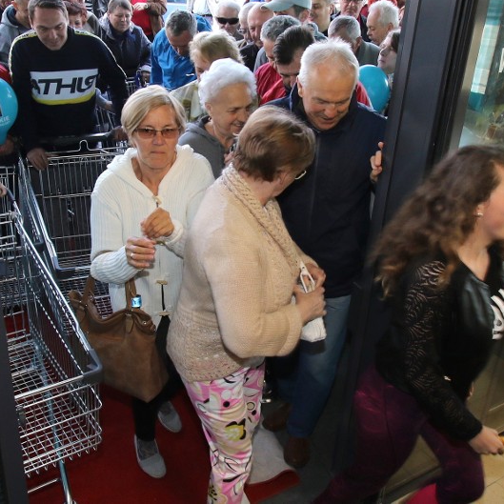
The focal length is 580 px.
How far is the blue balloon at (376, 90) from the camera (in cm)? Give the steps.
Edges: (361, 65), (384, 114)
Real span ≈ 31.2 cm
Span in the image = √((384 − 361)² + (114 − 65)²) = 54 px
Distance = focal length × real span ÷ span in the image = 580 × 31.2 ÷ 54 = 335.1 cm
